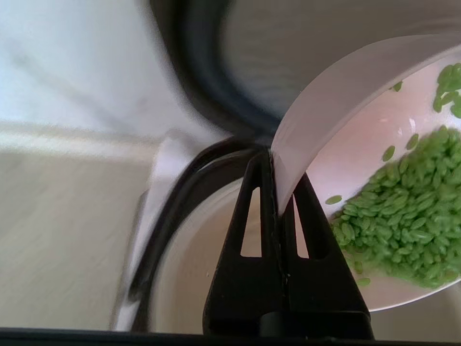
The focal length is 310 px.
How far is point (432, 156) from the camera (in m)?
0.158
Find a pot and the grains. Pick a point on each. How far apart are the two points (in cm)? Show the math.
Pot: at (191, 269), depth ≈ 22.9 cm
Grains: at (417, 221), depth ≈ 15.6 cm
Offset in the image plane ≈ 13.3 cm
Depth offset = 22.9 - 15.6 = 7.3 cm
Straight-line distance = √(offset in the image plane² + depth offset²) = √(13.3² + 7.3²) = 15.2 cm
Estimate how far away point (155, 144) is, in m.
0.447
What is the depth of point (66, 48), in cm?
32.7
